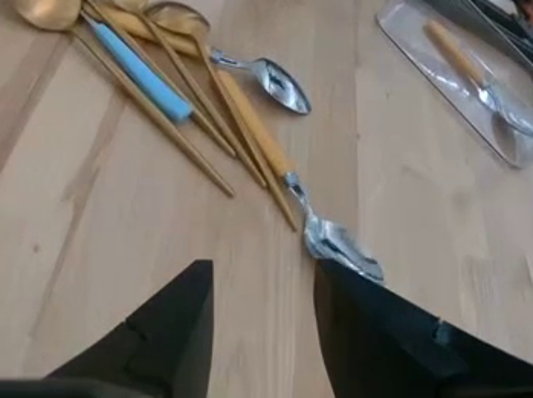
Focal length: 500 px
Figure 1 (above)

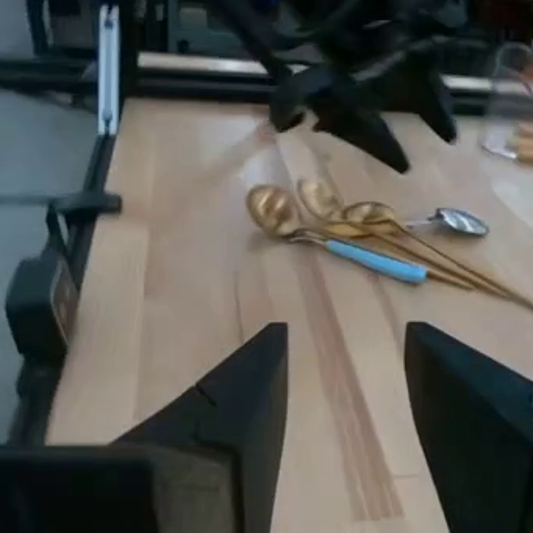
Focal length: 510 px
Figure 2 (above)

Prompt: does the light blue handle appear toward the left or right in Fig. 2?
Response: right

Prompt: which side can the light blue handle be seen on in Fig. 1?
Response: left

